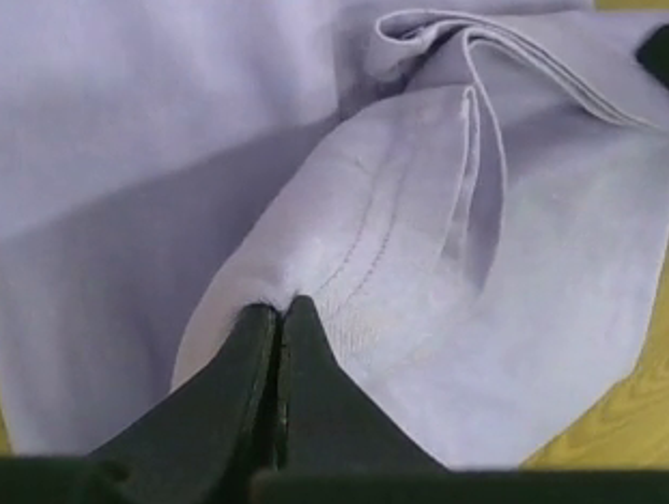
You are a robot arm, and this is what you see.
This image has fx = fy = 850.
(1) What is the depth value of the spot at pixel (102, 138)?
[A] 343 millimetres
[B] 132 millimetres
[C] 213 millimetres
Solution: [C] 213 millimetres
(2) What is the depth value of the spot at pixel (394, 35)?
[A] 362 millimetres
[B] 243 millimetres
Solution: [B] 243 millimetres
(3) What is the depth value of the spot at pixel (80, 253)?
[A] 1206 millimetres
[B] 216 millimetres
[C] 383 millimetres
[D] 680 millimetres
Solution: [B] 216 millimetres
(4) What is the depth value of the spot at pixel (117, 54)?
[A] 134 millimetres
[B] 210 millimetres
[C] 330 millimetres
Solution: [B] 210 millimetres
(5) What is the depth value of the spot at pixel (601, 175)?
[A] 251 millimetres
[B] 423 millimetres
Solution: [A] 251 millimetres
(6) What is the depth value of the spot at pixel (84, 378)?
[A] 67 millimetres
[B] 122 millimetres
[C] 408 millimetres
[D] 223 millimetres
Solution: [D] 223 millimetres
